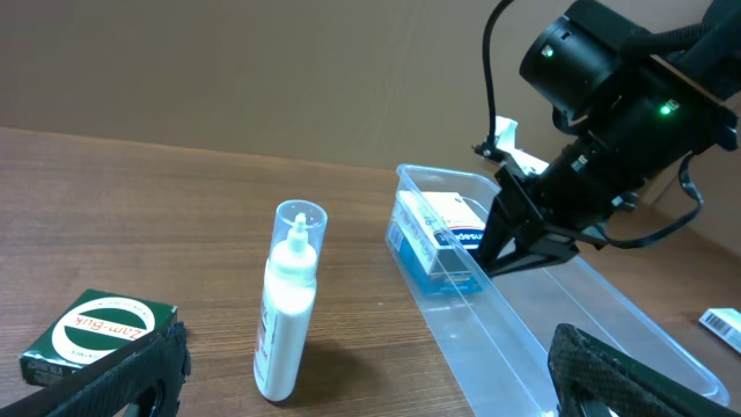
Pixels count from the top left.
To hold on to the green box at (107,319) with a single half-width crop, which side should I cut away, right or left?
A: left B: right
B
To get the container at (492,324) more centred, should the arm rotate the camera a bit right?
A: no B: yes
B
From the camera's view, which side of the bottle at (290,285), right or left, is farther from the gripper?
A: right B: left
B
Holding the gripper still, which way must the bottle at (290,285) be shifted, left or right as the camera sees it, to end up at the gripper?
A: left B: right
B
